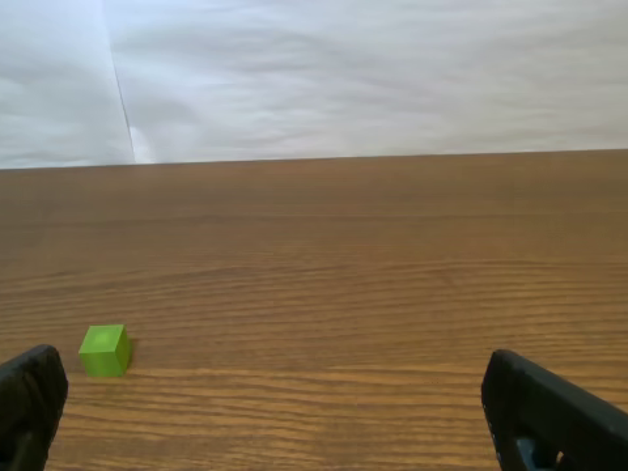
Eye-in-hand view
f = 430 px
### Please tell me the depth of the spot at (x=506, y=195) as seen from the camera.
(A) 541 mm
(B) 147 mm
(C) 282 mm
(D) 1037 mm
A

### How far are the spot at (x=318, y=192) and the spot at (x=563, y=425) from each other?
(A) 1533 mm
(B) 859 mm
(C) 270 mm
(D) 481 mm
D

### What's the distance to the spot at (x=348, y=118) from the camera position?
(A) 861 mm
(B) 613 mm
B

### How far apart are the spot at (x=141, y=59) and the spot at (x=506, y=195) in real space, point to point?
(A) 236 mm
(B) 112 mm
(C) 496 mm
C

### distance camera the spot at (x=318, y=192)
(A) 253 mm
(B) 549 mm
B

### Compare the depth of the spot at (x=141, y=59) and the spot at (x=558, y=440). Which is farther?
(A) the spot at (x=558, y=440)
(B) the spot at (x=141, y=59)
B

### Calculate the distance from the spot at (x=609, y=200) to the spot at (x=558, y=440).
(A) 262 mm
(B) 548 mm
B

